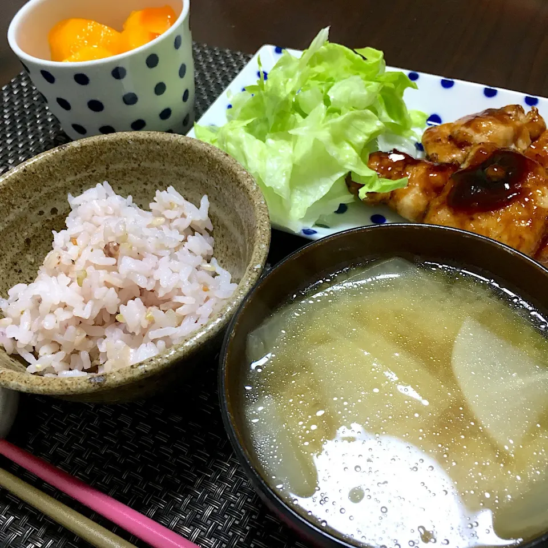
> How far does the camera sit from the sliced daikon radish in soup located at <282, 449>?
1: 17.3 centimeters 2: 11.7 centimeters 3: 7.9 centimeters 4: 25.7 centimeters
4
> is the shredded lettuce behind point <451, 5> depth-wise
1: No 2: Yes
1
> How far are the orange fruit in cup located at <106, 36> and the sliced daikon radish in soup located at <282, 449> from each other?
1: 22.1 centimeters 2: 10.8 centimeters 3: 92.5 centimeters 4: 45.2 centimeters
1
> how far is it the shredded lettuce located at <316, 129> to point <268, 316>
1: 13.3 centimeters 2: 20.9 centimeters 3: 8.4 centimeters 4: 32.9 centimeters
1
> Depth of the orange fruit in cup located at <106, 36> from the viewer?
1: 37.4 centimeters 2: 19.1 centimeters
1
> How far away does point <268, 316> sit from the point where this was shot?
1: 28.0 centimeters 2: 51.5 centimeters
1
> Let me know the depth of point <378, 192>.
1: 123.3 centimeters 2: 36.0 centimeters 3: 19.5 centimeters 4: 66.6 centimeters
2
